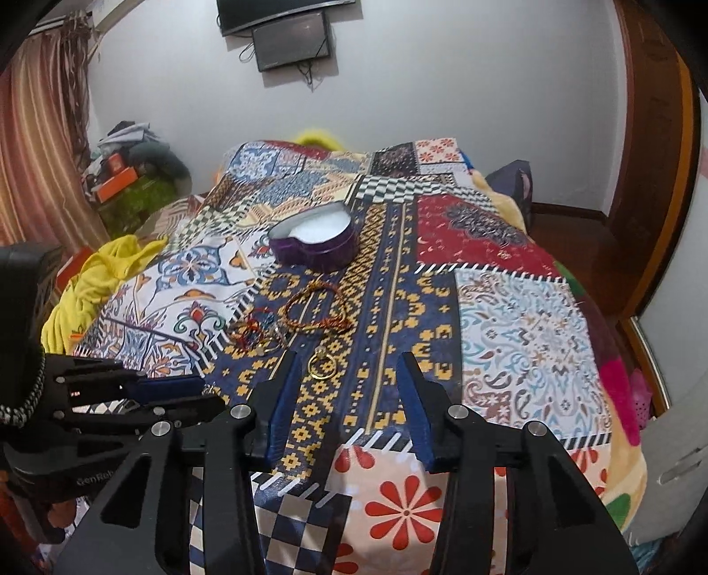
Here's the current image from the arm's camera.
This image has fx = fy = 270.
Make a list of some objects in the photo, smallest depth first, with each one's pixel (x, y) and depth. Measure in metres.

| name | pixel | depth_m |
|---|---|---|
| brown beaded bracelet | [341, 323] | 0.204 |
| patchwork bedspread | [437, 274] | 0.228 |
| purple heart-shaped box | [324, 238] | 0.286 |
| yellow towel | [321, 139] | 1.335 |

